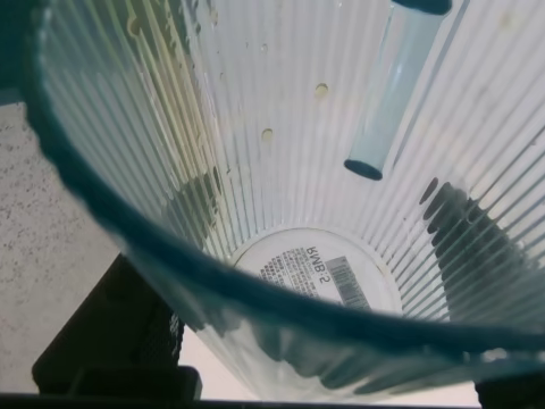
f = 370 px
From where the picture was taken, the point at (x=28, y=292) is about three hundred seven millimetres away.
Between the point at (x=15, y=299) and the point at (x=99, y=247), the one more in the foreground is the point at (x=15, y=299).
From where the picture was taken, the point at (x=30, y=277) is about two hundred ninety-eight millimetres away.
Taking depth into account, the point at (x=15, y=299) and the point at (x=30, y=277) are nineteen millimetres apart.
The estimated depth of the point at (x=119, y=326) from the camera is seventy-five millimetres.
The camera is separated from the point at (x=41, y=185) by two hundred sixty millimetres.
The camera's distance to the point at (x=45, y=264) comes out to three hundred ten millimetres.
The direct distance between the point at (x=41, y=185) and the point at (x=119, y=326) works out to two hundred twenty-nine millimetres.
